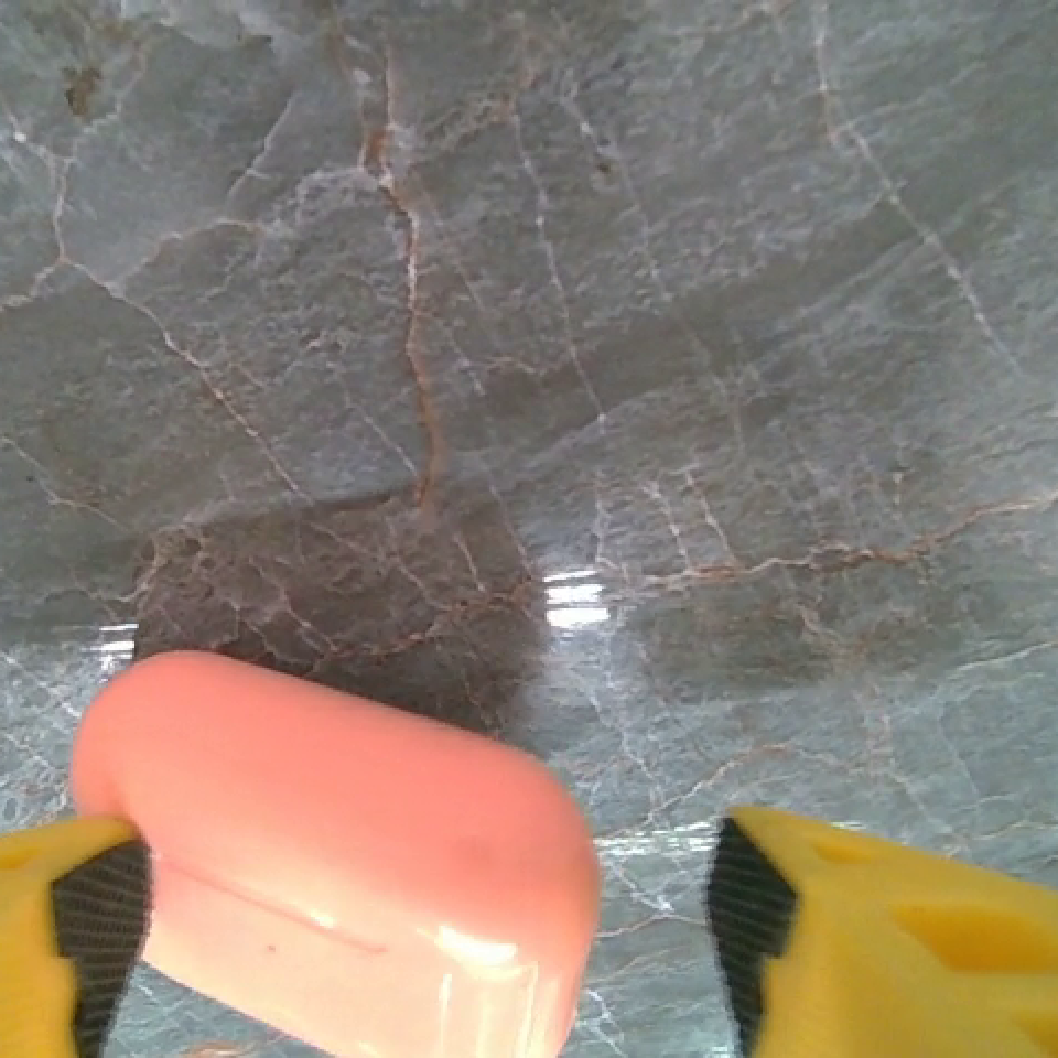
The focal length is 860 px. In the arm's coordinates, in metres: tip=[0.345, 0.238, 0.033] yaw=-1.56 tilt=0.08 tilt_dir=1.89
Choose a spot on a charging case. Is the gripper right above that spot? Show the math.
Charging case: pixel (344, 862)
Going straight down, the gripper lands at: (420, 845)
Gap right in the picture ≈ -0.007 m
Gap up in the picture ≈ 0.006 m
Picture right, in the arm's axes = (cos(yaw), sin(yaw)) = (cos(-1.56), sin(-1.56)) = (0.011, -1.000)
Picture up, in the arm's axes = (-sin(yaw), cos(yaw)) = (1.000, 0.011)
Move = gap right * picture right + gap up * picture up = -0.007 * (0.011, -1.000) + 0.006 * (1.000, 0.011) = (0.006, 0.007) m
Target = tip + move = (0.345, 0.238) + (0.006, 0.007) = (0.351, 0.245) m
Distance to move = sqrt(0.006^2 + 0.007^2) = 0.009 m
Lined up (within 0.02 m)? 0.009 < 0.02, so yes
